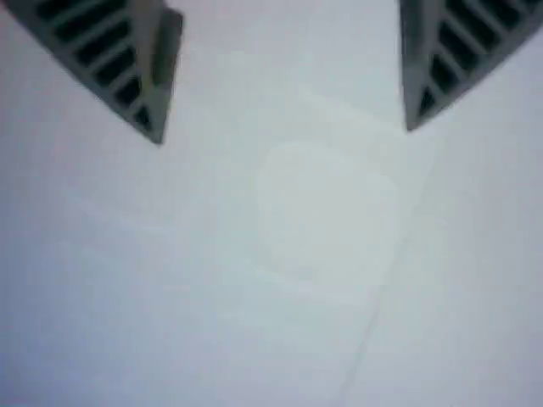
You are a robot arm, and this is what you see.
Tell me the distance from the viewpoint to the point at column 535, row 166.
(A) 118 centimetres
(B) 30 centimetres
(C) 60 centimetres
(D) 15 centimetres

B

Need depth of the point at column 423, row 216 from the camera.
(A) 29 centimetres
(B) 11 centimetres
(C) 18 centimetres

A

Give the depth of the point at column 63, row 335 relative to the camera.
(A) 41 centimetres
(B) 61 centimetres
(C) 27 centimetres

C

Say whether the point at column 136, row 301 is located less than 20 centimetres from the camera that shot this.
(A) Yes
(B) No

B

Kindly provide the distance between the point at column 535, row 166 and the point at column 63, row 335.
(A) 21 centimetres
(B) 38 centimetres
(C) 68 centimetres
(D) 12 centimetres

B

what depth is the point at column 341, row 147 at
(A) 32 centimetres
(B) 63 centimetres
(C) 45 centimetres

A

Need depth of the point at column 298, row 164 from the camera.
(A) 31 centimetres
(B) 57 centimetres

A

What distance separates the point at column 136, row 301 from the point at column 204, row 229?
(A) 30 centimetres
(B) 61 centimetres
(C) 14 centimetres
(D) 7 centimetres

D

